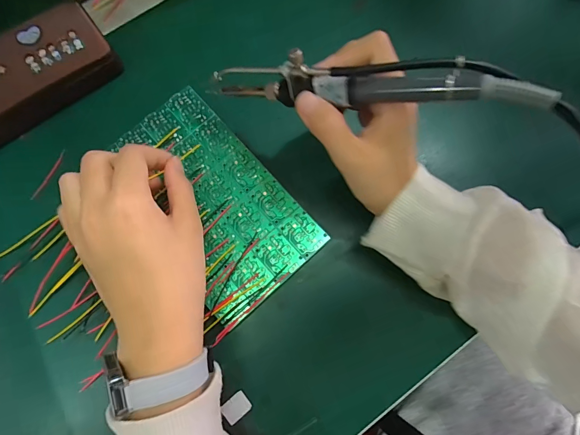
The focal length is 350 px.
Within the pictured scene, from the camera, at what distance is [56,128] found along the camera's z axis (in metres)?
0.307

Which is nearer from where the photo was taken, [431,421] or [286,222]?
[286,222]

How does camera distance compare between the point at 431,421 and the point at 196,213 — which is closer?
the point at 196,213

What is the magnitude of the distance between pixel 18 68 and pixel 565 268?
0.415 m

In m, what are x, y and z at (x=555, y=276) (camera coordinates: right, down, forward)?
(0.167, 0.037, 0.218)

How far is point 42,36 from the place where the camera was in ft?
0.898

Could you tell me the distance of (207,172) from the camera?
27.8 cm

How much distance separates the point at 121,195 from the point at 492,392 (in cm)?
39.3

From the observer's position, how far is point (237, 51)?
351mm

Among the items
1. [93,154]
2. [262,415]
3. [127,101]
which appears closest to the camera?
[93,154]

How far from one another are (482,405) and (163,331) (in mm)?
336

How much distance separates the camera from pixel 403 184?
23.0cm

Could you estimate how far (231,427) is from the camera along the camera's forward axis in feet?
0.814

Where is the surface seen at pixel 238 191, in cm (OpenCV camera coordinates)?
(-4.1, -2.0, 27.5)

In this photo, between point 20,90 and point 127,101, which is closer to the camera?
point 20,90

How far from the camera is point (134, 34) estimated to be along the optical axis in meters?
0.327

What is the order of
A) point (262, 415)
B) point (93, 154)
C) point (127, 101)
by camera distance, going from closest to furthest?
point (93, 154), point (262, 415), point (127, 101)

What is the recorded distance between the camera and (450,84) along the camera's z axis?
0.575 feet

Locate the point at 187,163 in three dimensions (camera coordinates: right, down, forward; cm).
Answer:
(-8.2, -4.3, 28.0)

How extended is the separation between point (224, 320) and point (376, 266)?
0.126 m

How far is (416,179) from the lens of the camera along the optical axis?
0.234m
